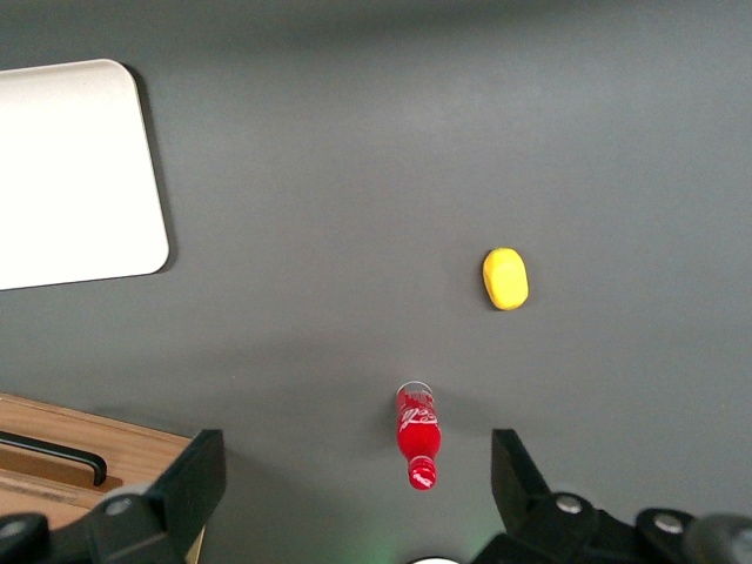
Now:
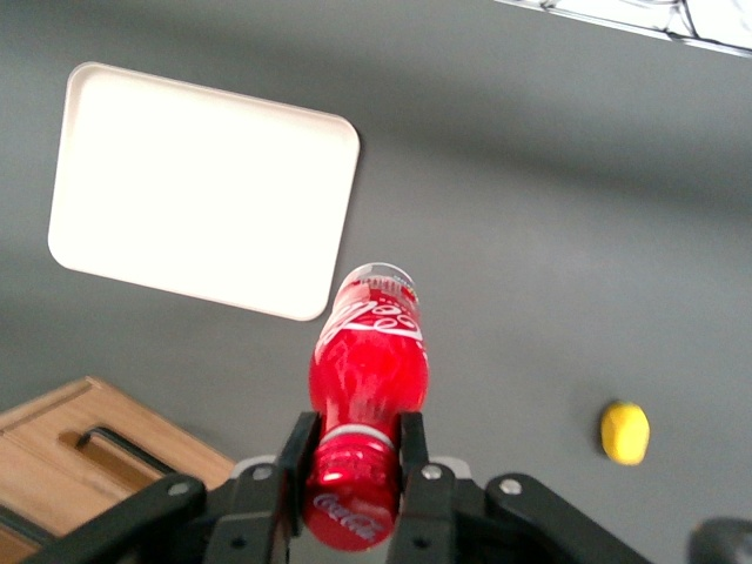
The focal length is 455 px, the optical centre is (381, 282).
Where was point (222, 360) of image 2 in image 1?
[100, 336]
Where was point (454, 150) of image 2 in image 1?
[231, 52]
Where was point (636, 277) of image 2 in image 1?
[464, 116]
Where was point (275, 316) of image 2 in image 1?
[130, 279]
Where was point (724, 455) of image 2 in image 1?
[620, 268]
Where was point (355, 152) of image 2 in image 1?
[136, 90]
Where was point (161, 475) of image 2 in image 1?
[51, 455]
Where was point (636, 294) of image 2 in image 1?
[470, 133]
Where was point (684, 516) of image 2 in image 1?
[600, 342]
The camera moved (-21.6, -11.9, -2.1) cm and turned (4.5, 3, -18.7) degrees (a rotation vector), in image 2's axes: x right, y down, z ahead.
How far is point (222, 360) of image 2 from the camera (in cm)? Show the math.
Match in image 1: (100, 336)
Lens distortion: small
Without the rotation = (100, 336) rotated by (-4.5, -3, 18.7) degrees = (56, 273)
Disparity in x = 56 - 222 = -166 px
Pixels from centre = 56 - 381 = -325 px
Depth = (focal length · move right - pixels from centre · move ahead) / disparity = (455 · (-21.6) - (-325) · (-2.1)) / (-166) = (-9828 - 682.5) / (-166) = -10510.5 / (-166) = 63.3 cm
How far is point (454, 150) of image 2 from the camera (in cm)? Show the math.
Match in image 1: (231, 52)
Lens distortion: small
Without the rotation = (231, 52) rotated by (-4.5, -3, 18.7) degrees = (286, 54)
Disparity in x = 286 - 454 = -168 px
Pixels from centre = 286 - 381 = -95 px
Depth = (focal length · move right - pixels from centre · move ahead) / disparity = (455 · (-21.6) - (-95) · (-2.1)) / (-168) = (-9828 - 199.5) / (-168) = -10027.5 / (-168) = 59.7 cm
